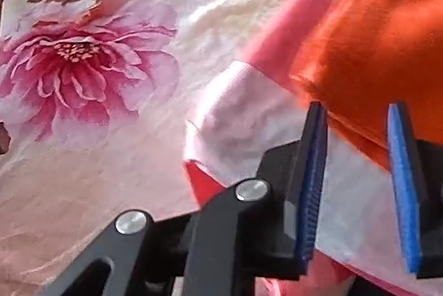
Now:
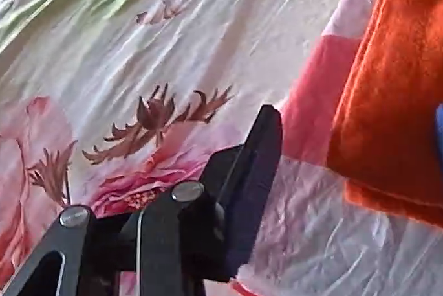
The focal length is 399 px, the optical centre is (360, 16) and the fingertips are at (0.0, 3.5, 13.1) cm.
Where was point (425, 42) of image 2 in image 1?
[387, 18]
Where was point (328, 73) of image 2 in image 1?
[307, 17]
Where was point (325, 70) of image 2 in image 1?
[305, 14]
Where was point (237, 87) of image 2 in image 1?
out of view
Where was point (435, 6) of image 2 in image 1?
out of view
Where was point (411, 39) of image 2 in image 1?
[379, 11]
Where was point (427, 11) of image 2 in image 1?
out of view
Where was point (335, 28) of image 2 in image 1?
out of view
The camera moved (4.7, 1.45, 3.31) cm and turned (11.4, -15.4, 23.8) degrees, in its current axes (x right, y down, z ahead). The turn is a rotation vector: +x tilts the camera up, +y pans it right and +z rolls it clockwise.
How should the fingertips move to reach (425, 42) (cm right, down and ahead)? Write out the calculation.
Match in image 1: (387, 18)
Lens distortion: small
Corrected for the turn = (387, 18) rotated by (-11.4, 15.4, -23.8) degrees = (514, 64)
Shift in x = 514 - 425 = 89 px
Pixels from centre = 514 - 360 = 154 px
Depth = (focal length * move right - pixels from centre * move ahead) / shift = (399 * 4.7 - 154 * 3.31) / 89 = (1875.3 - 509.74) / 89 = 1365.56 / 89 = 15.3 cm
Right of the camera = (x - centre x) * depth / focal length = (425 - 360) * 15.3 / 399 = 2.5 cm
Down from the camera = (y - centre y) * depth / focal length = (42 - 16) * 15.3 / 399 = 1.0 cm
Offset = (right, down, depth) - fingertips = (2.5, 1.0, 15.3) - (0.0, 3.5, 13.1) = (2.5, -2.5, 2.2) cm
Would the fingertips close on that exact spot? no
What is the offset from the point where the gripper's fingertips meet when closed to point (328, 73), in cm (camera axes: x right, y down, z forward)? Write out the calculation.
Match in image 1: (307, 17)
Lens distortion: small
Corrected for the turn = (307, 17) rotated by (-11.4, 15.4, -23.8) degrees = (434, 95)
Shift in x = 434 - 328 = 106 px
Pixels from centre = 434 - 360 = 74 px
Depth = (focal length * move right - pixels from centre * move ahead) / shift = (399 * 4.7 - 74 * 3.31) / 106 = (1875.3 - 244.94) / 106 = 1630.36 / 106 = 15.4 cm
Right of the camera = (x - centre x) * depth / focal length = (328 - 360) * 15.4 / 399 = -1.2 cm
Down from the camera = (y - centre y) * depth / focal length = (73 - 16) * 15.4 / 399 = 2.2 cm
Offset = (right, down, depth) - fingertips = (-1.2, 2.2, 15.4) - (0.0, 3.5, 13.1) = (-1.2, -1.3, 2.3) cm
Would the fingertips close on that exact spot? no
